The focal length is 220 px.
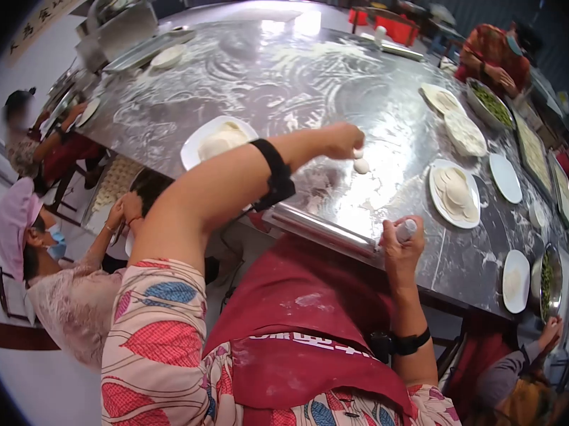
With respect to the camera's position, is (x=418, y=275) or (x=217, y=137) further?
(x=217, y=137)

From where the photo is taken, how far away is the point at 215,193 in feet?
0.657

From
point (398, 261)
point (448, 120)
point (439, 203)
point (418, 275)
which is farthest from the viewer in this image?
point (448, 120)

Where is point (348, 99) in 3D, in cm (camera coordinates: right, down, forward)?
(17.8, -32.3, 53.9)

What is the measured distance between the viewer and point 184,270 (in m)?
0.168

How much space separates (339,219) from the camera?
16.71 inches

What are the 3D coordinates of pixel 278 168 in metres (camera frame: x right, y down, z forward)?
(-0.008, -0.055, 0.262)

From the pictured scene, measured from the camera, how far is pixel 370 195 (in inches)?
17.37

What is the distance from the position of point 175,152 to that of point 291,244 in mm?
374

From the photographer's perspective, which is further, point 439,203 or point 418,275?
point 439,203

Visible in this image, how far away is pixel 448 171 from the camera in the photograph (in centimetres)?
43.5

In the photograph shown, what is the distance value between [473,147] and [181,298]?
73.3 centimetres

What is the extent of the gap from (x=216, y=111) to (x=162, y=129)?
17.2cm

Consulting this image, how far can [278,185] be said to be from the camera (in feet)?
0.931

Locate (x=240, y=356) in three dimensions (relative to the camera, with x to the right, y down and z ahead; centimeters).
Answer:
(-5.4, 17.0, 21.5)

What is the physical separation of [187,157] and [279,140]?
29.7 centimetres

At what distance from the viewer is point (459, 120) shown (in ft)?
1.539

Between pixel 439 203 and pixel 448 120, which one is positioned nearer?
pixel 439 203

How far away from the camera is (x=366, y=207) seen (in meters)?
0.431

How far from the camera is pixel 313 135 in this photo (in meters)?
0.281

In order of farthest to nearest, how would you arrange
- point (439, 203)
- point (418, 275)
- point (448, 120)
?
1. point (448, 120)
2. point (439, 203)
3. point (418, 275)

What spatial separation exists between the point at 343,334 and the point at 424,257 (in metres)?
0.240

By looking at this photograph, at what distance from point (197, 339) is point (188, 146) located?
453mm
